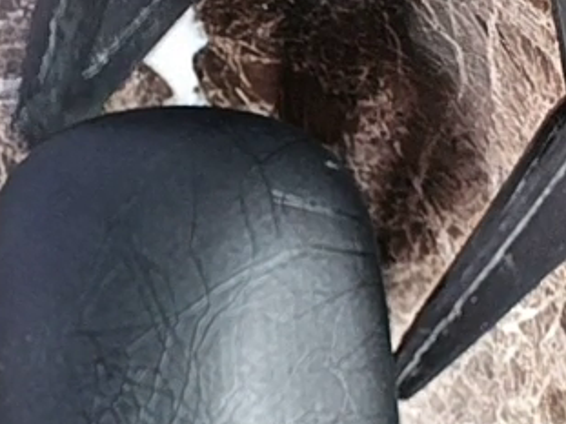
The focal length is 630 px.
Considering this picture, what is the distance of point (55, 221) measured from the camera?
0.079 m

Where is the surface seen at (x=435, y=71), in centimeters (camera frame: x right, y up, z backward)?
(4.0, 3.6, -15.8)

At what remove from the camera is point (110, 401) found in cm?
7.0

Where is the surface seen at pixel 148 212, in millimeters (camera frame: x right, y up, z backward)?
(-17, 0, -80)

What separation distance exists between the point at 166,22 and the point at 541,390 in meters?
0.119

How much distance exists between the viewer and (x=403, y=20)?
161 mm

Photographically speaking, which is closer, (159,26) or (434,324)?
(434,324)

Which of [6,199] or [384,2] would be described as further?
[384,2]

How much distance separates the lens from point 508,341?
0.455ft

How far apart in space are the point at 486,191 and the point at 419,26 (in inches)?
1.88

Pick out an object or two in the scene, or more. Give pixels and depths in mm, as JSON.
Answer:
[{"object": "case", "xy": [190, 408], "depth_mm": 72}]

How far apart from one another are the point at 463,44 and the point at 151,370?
0.131 m

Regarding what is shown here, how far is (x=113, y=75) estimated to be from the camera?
117 millimetres

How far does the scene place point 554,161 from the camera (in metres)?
0.078

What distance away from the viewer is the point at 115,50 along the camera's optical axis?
0.115m

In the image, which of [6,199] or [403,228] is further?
[403,228]

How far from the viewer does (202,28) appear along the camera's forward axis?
0.141 metres
